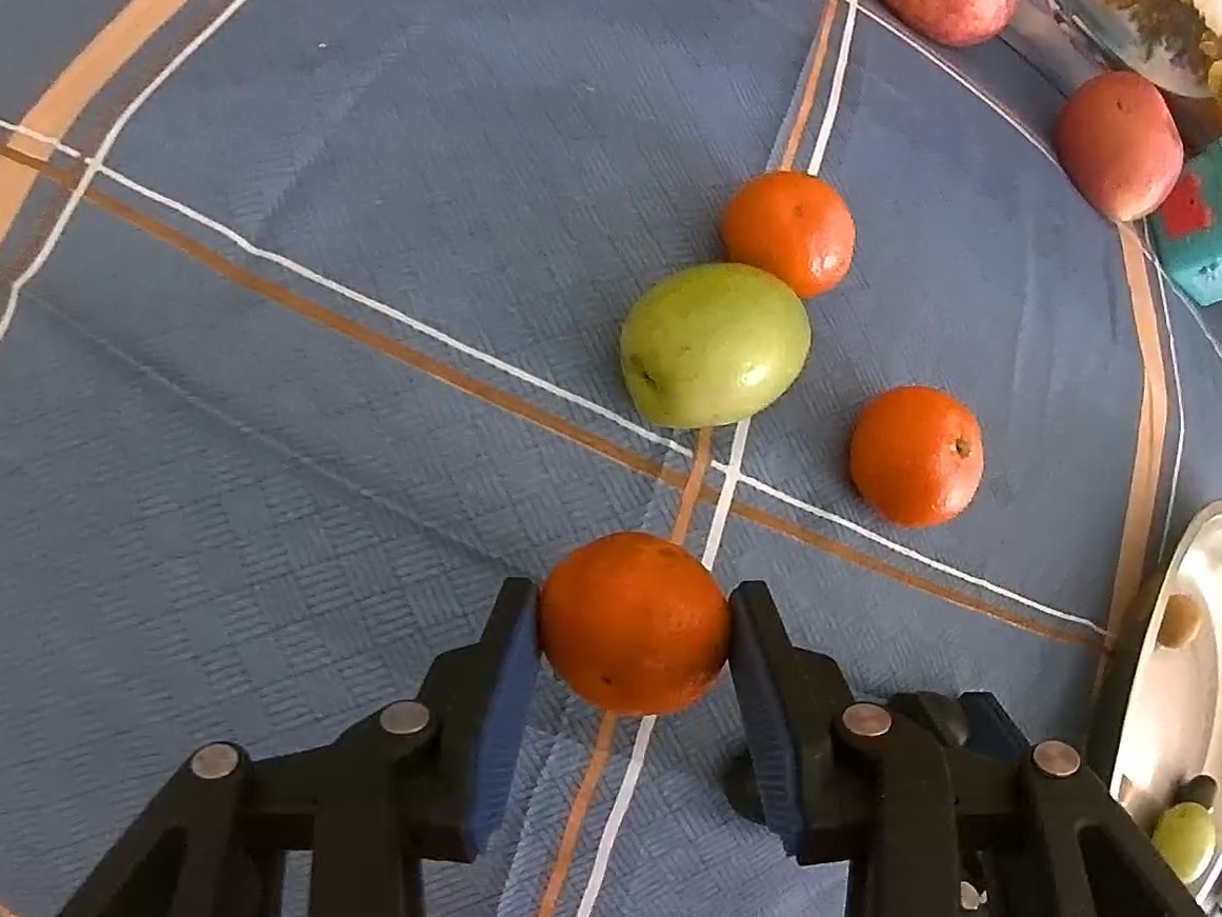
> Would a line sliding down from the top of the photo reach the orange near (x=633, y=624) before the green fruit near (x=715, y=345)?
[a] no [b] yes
[a]
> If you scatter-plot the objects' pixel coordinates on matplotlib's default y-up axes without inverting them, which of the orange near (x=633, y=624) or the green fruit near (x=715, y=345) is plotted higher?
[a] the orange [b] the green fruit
[a]
